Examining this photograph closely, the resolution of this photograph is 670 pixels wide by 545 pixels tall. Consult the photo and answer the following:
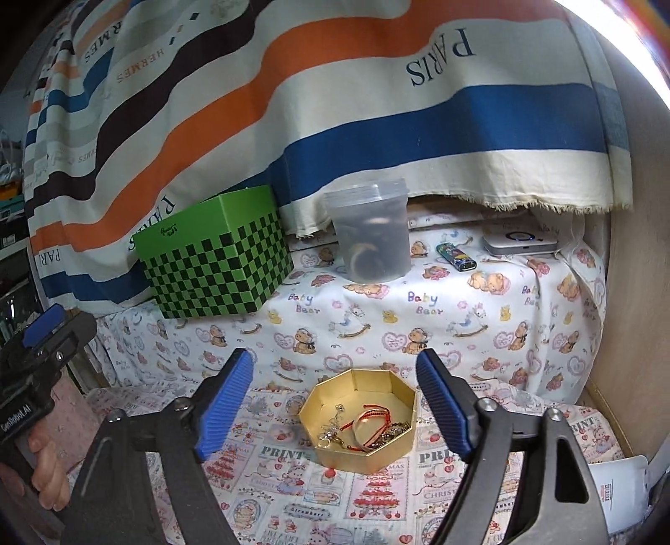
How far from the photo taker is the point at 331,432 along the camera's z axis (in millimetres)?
253

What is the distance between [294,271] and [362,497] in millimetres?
304

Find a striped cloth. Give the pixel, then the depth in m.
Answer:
(335, 105), 0.232 m

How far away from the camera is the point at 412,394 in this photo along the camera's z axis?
248 mm

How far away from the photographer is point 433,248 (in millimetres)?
327

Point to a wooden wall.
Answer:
[628,315]

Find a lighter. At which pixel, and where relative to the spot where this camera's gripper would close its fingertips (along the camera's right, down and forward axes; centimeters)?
[457, 257], offset (13.6, -6.5, 13.6)

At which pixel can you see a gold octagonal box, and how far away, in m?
(377,459), 0.189 m

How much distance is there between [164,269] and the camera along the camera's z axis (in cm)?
27.4

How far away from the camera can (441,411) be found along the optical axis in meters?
0.079

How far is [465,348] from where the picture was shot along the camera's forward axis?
0.263 m

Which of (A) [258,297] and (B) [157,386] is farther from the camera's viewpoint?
(B) [157,386]

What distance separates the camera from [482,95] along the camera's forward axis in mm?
155

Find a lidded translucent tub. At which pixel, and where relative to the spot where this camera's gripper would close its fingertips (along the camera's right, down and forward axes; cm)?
[371, 235], offset (3.5, -8.4, 12.6)

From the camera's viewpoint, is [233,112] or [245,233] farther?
[233,112]

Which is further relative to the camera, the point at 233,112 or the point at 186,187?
the point at 186,187

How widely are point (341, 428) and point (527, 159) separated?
0.329 metres

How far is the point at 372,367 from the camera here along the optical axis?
0.970ft

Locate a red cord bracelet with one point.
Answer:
(374, 418)

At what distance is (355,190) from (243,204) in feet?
0.408

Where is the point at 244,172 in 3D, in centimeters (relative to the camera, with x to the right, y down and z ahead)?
(-14.1, -17.1, 35.4)

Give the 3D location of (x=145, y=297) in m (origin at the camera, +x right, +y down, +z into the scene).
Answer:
(-0.383, 0.030, 0.415)

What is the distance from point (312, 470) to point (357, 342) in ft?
0.502
